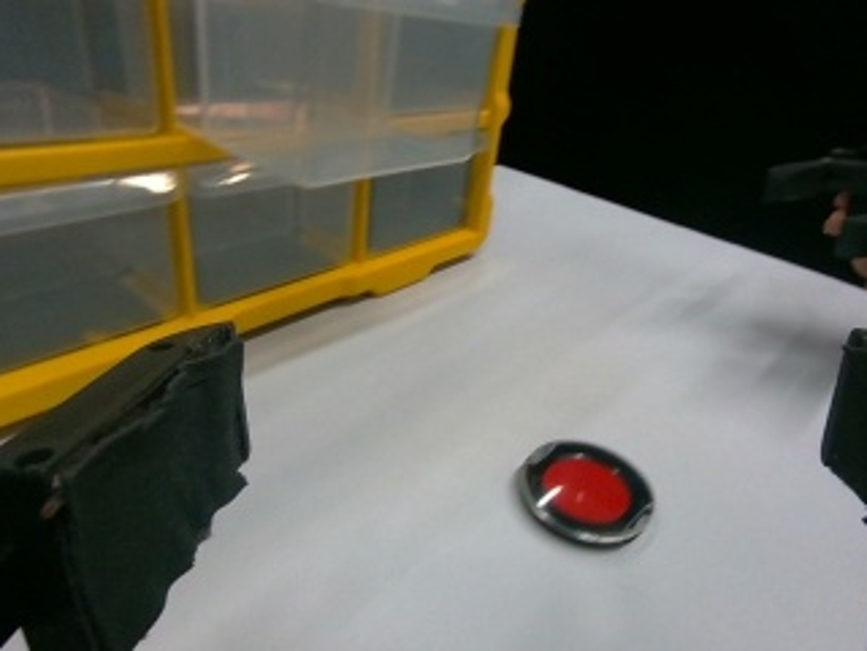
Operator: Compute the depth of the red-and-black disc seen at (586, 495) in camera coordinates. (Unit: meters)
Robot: 0.268 meters.
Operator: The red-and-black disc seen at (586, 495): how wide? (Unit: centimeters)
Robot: Just about 5.9 centimeters.
